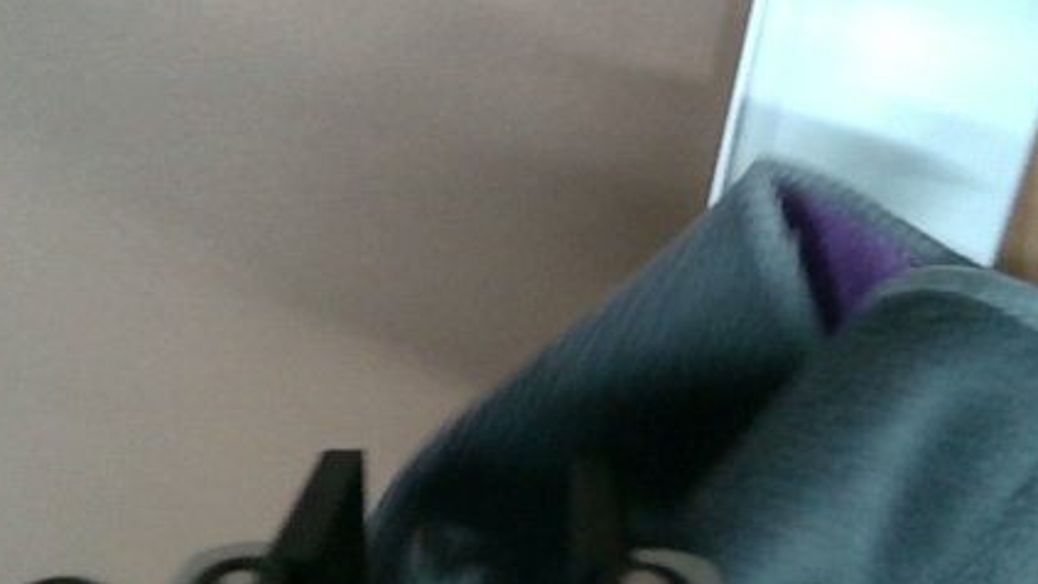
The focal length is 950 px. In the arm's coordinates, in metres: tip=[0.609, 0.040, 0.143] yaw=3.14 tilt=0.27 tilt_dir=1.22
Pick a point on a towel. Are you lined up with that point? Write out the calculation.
Towel: at (884, 496)
Where the gripper would land: (465, 544)
Offset right in the image ≈ 0.067 m
Offset up in the image ≈ 0.016 m
Image right, in the arm's axes = (cos(yaw), sin(yaw)) = (cos(3.14), sin(3.14)) = (-1.000, 0.002)
Image up, in the arm's axes = (-sin(yaw), cos(yaw)) = (-0.002, -1.000)
Move = offset right × image right + offset up × image up = 0.067 × (-1.000, 0.002) + 0.016 × (-0.002, -1.000) = (-0.067, -0.016) m
New position = tip + move = (0.609, 0.040) + (-0.067, -0.016) = (0.542, 0.024) m
Length of the move = √((-0.067)² + (-0.016)²) = 0.069 m
Lined up (within 0.02 m)? 0.069 ≥ 0.02, so no
